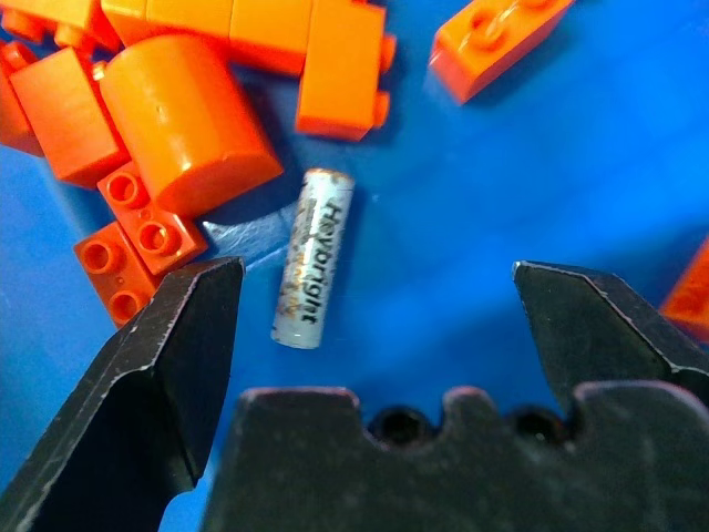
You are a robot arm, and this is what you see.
The battery: how long in cm? Leave out the unit. Answer: 4.4
depth from camera for the blue bin
In cm, please. Leave out the unit. Answer: 12.1
How wide is the rounded orange block from the gripper's point of view in cm? Leave out the unit. Answer: 2.9
